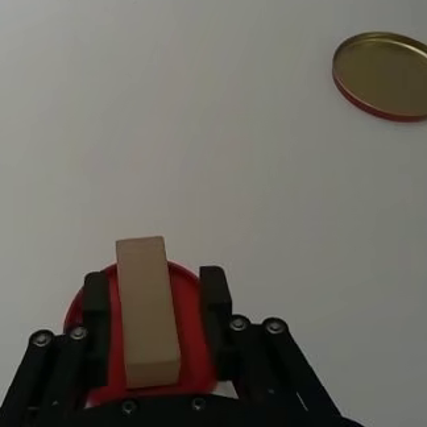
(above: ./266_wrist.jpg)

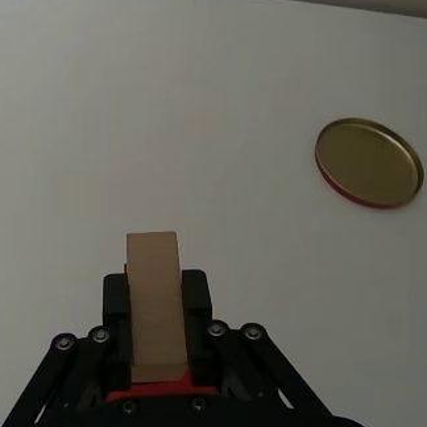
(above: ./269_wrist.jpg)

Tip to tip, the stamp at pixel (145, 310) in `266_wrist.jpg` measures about 46mm.
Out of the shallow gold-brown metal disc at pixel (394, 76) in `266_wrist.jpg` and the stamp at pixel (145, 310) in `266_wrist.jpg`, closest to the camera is the stamp.
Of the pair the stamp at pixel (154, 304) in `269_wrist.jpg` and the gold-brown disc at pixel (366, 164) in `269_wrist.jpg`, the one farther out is the gold-brown disc.
